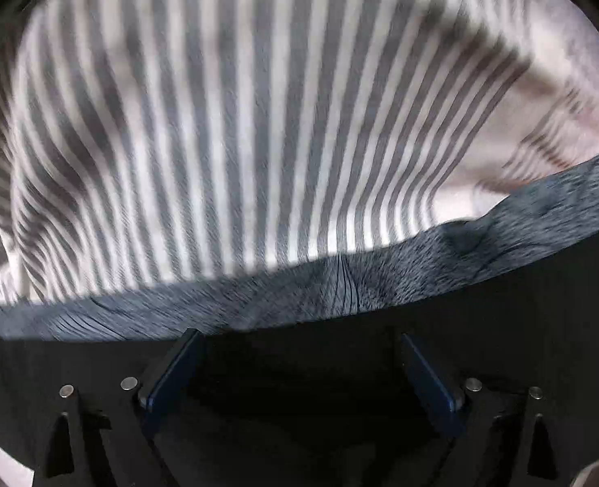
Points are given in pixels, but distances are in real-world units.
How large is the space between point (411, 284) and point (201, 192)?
147 mm

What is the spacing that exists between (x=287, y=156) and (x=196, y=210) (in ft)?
0.178

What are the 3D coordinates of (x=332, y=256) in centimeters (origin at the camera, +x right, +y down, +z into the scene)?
(2.2, 0.9, 16.4)

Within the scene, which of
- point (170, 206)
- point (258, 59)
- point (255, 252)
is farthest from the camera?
point (255, 252)

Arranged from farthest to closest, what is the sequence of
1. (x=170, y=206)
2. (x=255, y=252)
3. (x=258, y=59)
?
1. (x=255, y=252)
2. (x=170, y=206)
3. (x=258, y=59)

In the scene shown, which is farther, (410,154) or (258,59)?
(410,154)

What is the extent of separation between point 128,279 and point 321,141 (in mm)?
139

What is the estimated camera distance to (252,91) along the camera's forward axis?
0.289ft

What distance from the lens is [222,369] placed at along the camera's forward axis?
134mm

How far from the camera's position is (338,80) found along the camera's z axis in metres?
0.091

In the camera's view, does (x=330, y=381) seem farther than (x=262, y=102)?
Yes

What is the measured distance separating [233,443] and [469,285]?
205 mm

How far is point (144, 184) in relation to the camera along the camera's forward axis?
0.344 feet

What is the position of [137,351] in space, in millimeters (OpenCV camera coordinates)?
(-108, 70, 130)

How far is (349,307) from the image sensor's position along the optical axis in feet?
0.516

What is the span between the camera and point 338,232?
16.4 cm

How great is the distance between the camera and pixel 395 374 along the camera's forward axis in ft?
0.437

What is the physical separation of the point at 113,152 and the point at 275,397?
0.157 meters

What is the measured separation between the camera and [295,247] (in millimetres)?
158

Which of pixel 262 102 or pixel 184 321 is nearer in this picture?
pixel 262 102

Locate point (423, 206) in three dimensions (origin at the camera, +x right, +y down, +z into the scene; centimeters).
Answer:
(9.5, -2.9, 17.5)

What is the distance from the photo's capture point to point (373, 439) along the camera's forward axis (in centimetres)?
10.8

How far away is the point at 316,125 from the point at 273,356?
0.424ft
